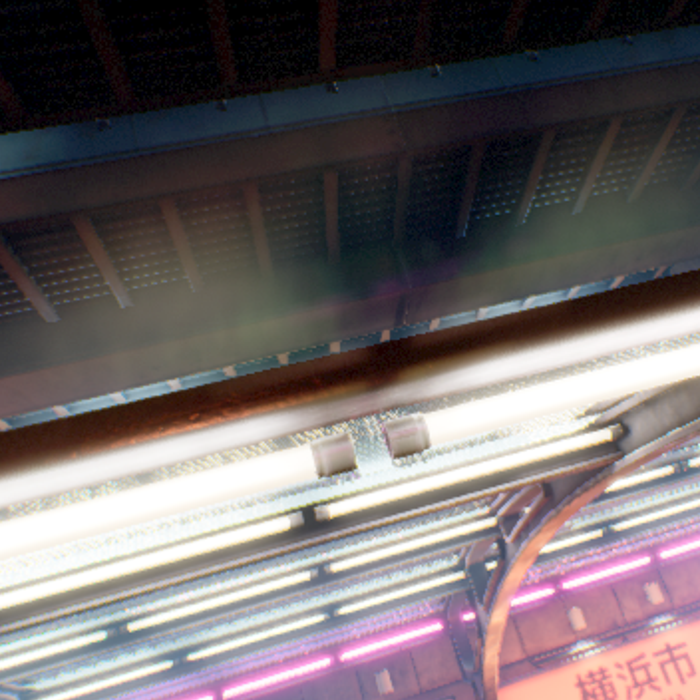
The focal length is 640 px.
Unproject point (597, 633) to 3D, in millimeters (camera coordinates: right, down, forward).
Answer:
(5517, 6290, 13649)

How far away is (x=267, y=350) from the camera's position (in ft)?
57.7

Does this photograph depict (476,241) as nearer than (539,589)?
No

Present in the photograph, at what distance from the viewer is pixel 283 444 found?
1452 inches

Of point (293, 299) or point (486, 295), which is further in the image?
point (486, 295)

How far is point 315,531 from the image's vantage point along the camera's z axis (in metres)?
4.38

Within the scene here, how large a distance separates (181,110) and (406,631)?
12.1 meters

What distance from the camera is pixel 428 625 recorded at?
12.8 metres

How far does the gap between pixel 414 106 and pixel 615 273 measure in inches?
336

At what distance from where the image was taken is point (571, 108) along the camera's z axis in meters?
14.7

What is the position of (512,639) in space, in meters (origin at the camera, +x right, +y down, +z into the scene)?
(3.57, 6.33, 13.57)

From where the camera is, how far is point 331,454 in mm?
1409

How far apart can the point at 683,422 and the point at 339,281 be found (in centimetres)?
1322

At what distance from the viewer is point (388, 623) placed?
13751 mm

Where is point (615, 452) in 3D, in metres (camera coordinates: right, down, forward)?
(2.00, 0.77, 4.64)

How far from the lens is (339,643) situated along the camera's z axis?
527 inches

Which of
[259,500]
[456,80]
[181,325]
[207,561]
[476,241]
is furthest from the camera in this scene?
[259,500]

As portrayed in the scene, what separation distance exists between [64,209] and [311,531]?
11.1 metres

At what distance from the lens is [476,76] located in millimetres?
15042

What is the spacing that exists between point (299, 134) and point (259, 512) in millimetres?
26363

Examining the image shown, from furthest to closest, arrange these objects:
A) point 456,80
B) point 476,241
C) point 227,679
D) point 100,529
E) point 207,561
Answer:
1. point 476,241
2. point 456,80
3. point 227,679
4. point 207,561
5. point 100,529

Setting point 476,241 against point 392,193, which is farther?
point 476,241

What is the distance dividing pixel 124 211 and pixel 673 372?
1393 cm
